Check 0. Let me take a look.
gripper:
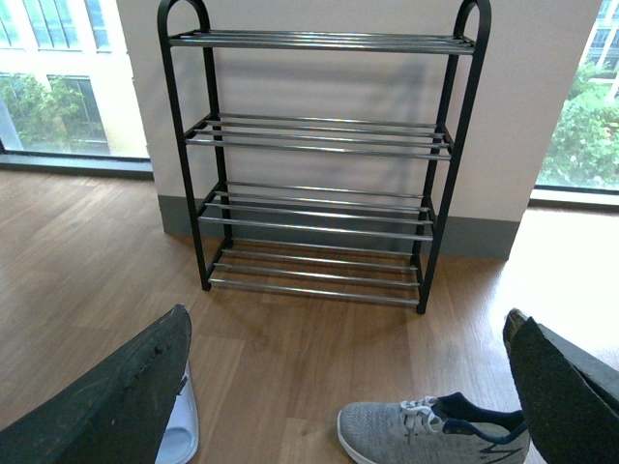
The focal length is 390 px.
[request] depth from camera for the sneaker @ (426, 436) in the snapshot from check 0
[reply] 19.4 inches
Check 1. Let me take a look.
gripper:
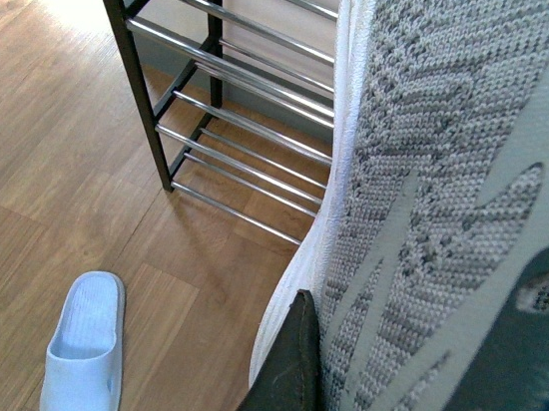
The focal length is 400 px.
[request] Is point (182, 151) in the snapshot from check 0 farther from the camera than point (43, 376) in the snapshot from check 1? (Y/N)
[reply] Y
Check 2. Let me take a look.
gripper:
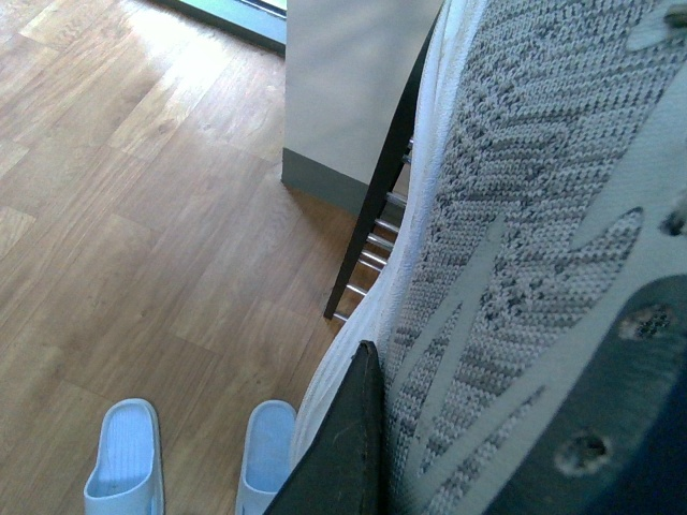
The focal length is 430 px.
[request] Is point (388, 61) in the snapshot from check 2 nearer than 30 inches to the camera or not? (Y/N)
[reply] Y
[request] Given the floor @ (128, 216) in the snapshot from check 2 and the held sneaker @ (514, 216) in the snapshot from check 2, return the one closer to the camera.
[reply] the held sneaker
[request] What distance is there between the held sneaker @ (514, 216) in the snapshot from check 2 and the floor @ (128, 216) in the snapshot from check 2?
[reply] 30.8 inches
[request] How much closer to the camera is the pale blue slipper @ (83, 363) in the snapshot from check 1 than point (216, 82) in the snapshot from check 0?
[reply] 9.8 inches
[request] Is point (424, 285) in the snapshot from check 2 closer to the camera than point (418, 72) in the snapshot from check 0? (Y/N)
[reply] Y
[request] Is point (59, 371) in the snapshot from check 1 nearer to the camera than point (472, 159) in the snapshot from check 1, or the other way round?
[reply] point (472, 159) in the snapshot from check 1
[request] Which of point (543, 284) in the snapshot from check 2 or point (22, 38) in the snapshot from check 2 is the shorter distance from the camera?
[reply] point (543, 284) in the snapshot from check 2
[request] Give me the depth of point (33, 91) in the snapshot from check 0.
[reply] 59.7 inches
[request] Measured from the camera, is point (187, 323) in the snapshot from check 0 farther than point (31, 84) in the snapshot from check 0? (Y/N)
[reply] N
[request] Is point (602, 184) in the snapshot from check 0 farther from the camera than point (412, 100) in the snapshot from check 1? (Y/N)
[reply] Y
